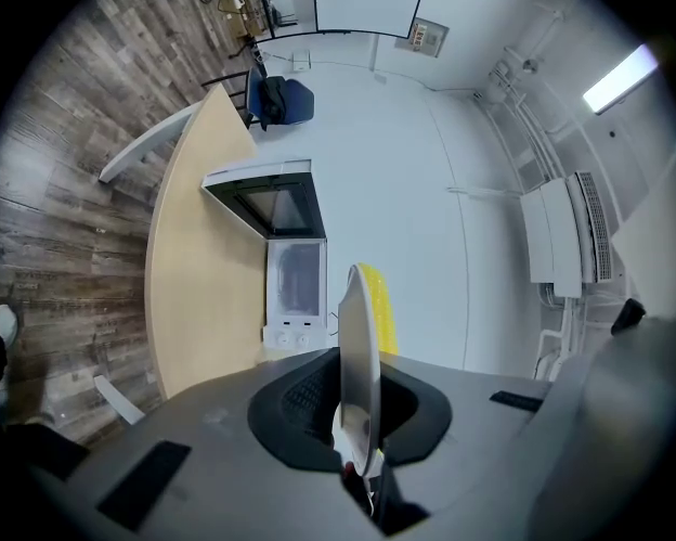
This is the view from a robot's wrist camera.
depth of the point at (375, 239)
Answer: Maybe 111.3 cm.
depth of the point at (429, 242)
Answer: Maybe 112.1 cm.
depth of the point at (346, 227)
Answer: Maybe 111.3 cm.
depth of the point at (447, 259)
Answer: Maybe 112.0 cm.
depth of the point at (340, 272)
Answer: Maybe 110.1 cm.
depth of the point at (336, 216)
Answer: Maybe 111.5 cm.
